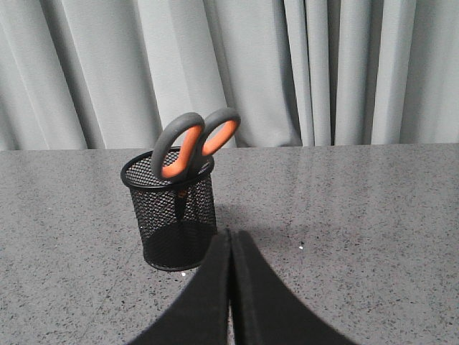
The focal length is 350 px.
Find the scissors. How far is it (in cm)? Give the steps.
Pixel: (196, 149)
Opposite edges: (157, 177), (219, 109)
Size in the image = √((219 − 157)² + (177 − 109)²) = 92 px
True size ≈ 7.2 cm
Distance = focal length × true size / size in the image = 350 × 7.2 / 92 = 27.4 cm
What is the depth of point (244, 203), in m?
0.441
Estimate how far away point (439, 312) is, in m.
0.274
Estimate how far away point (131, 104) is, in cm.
62.4
